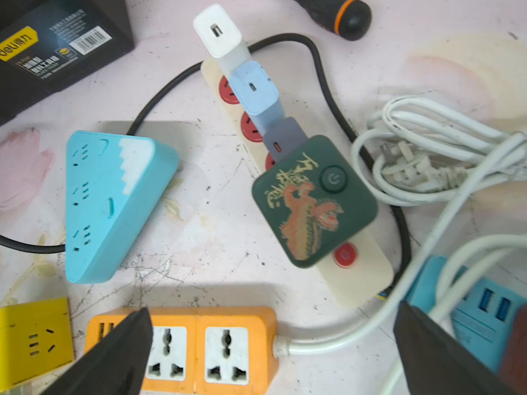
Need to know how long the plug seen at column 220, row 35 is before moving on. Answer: 5.0 cm end to end.
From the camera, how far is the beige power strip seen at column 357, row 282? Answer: I'd estimate 18.7 cm.
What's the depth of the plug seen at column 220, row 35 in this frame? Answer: 20.0 cm or so.
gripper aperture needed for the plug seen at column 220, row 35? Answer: The plug seen at column 220, row 35: about 2.7 cm.
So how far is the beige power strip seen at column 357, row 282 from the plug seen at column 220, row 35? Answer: About 19.7 cm, straight-line.
